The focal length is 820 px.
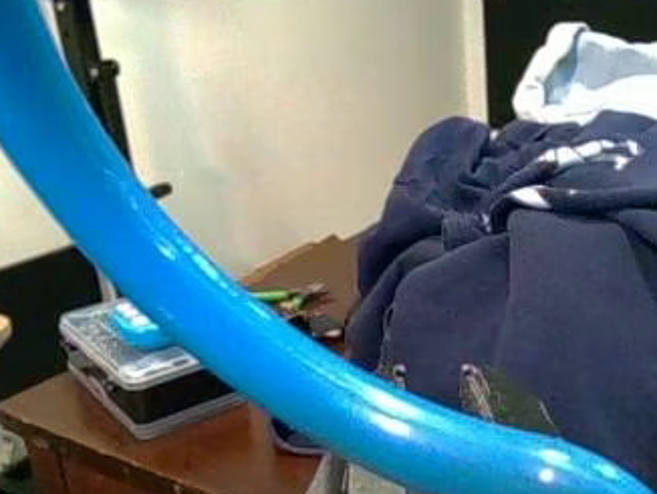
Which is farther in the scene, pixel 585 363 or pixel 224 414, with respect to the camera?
pixel 224 414

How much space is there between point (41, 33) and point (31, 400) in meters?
0.561

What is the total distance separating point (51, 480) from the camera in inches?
22.82

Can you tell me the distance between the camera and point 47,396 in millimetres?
588

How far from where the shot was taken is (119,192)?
6.0 centimetres

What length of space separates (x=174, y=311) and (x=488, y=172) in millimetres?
426

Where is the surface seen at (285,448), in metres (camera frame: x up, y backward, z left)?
(-0.120, -0.484, 0.026)

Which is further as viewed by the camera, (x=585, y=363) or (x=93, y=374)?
(x=93, y=374)

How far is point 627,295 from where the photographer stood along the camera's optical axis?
11.98 inches

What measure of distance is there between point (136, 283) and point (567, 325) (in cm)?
26.4

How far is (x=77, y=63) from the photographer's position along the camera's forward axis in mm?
1548

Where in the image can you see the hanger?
[305, 394]

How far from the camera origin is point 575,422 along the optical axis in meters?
0.289

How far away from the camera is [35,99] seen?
0.068 m

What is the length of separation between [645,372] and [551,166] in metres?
0.122

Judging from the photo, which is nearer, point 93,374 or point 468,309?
point 468,309

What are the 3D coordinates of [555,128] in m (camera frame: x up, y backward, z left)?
(0.065, -0.452, -0.125)

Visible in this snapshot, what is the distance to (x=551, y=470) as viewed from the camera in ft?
0.187
